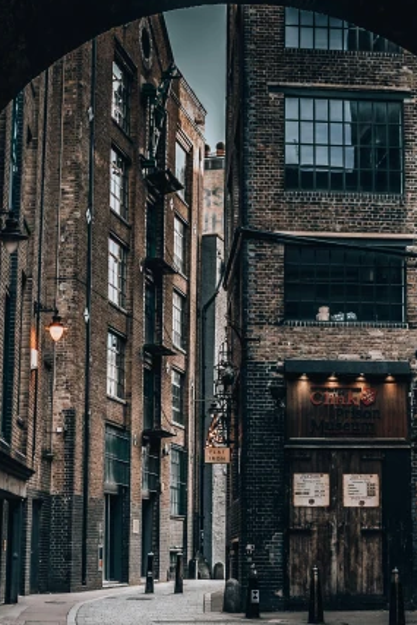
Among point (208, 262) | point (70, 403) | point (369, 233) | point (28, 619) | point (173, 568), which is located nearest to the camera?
point (28, 619)

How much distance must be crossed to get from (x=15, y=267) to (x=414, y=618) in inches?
416

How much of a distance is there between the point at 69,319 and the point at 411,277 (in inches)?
509

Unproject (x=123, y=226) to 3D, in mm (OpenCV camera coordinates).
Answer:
(-2829, -2871, 37654)

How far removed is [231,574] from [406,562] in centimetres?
383

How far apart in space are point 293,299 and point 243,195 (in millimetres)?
2360

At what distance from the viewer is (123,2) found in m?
12.7

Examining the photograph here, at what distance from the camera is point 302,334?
21.7 m

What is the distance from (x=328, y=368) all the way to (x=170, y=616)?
5.60 meters

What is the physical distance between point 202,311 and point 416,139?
80.1ft

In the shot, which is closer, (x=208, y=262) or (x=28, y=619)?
(x=28, y=619)

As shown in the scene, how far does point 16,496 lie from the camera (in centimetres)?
2228

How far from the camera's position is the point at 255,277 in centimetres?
2190

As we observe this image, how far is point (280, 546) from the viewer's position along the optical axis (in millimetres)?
20745

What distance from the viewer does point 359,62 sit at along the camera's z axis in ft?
75.8

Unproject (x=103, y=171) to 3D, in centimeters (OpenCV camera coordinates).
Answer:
(-326, -434, 3511)

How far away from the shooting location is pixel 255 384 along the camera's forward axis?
70.0ft

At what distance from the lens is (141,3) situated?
1300 cm

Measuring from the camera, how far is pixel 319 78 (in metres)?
23.0

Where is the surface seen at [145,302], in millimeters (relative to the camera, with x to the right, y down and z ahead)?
(-2250, -354, 40112)

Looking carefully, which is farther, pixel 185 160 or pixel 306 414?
pixel 185 160

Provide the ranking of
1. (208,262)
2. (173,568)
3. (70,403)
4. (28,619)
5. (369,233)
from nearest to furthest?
(28,619) < (369,233) < (70,403) < (173,568) < (208,262)

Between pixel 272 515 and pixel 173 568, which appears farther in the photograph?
pixel 173 568
